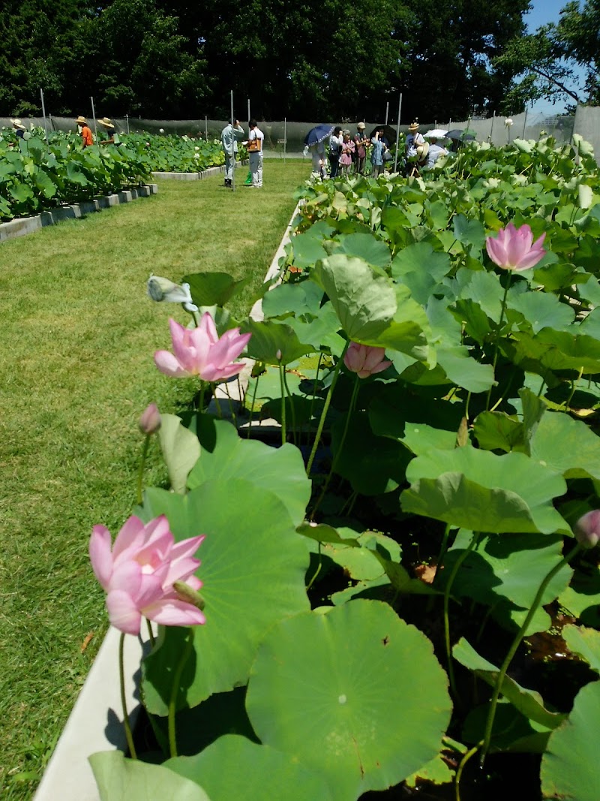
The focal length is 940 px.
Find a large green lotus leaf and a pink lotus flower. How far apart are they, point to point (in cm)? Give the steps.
Large green lotus leaf: pixel (229, 584), depth ~ 174.4 cm
Pink lotus flower: pixel (145, 574), depth ~ 162.6 cm
Difference in the image plane ~ 14.2 cm
Depth difference = 174.4 - 162.6 = 11.8 cm
Total distance = sqrt(difference in the image plane**2 + depth difference**2) = sqrt(14.2**2 + 11.8**2) = 18.5 cm
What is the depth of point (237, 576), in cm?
174.5
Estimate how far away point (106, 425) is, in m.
2.518
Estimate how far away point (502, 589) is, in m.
1.848
